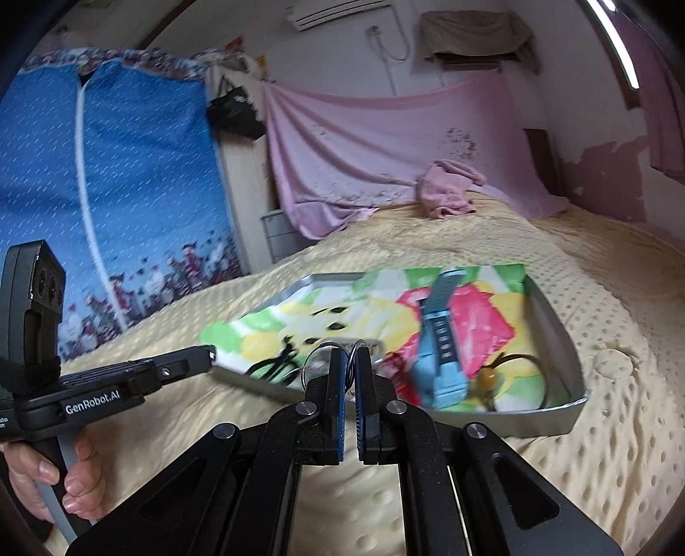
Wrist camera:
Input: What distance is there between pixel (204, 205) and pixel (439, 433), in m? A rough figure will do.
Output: Around 1.24 metres.
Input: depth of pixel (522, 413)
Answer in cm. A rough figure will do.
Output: 12 centimetres.
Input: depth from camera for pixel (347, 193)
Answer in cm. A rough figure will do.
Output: 137 centimetres from the camera.
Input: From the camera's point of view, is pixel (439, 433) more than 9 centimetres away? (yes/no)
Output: No.
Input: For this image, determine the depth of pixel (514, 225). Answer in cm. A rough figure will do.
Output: Depth: 68 centimetres.
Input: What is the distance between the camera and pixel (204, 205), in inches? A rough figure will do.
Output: It's 40 inches away.
